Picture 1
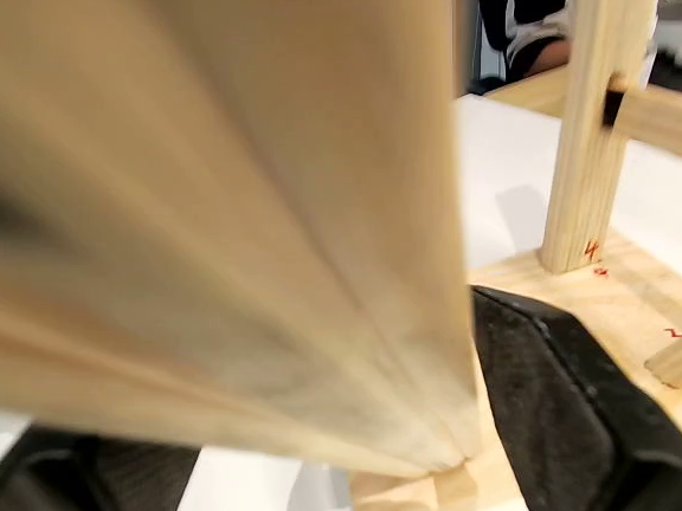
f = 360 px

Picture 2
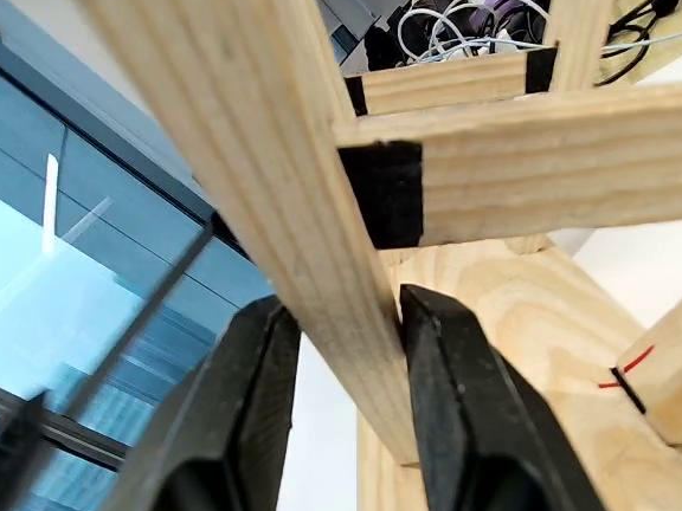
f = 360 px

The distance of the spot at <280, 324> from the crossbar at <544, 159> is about 2.3 inches.
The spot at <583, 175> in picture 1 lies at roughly 8.6 inches from the camera.
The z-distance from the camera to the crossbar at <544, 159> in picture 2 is 2.4 inches.
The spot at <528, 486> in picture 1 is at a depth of 2.6 inches.
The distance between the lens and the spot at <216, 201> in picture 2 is 2.5 inches.
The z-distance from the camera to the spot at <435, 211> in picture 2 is 2.6 inches.
